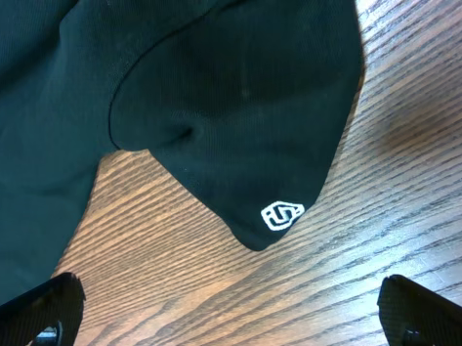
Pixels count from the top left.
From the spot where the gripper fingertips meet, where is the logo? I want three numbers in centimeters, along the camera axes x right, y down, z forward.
2.1, -1.8, 4.1

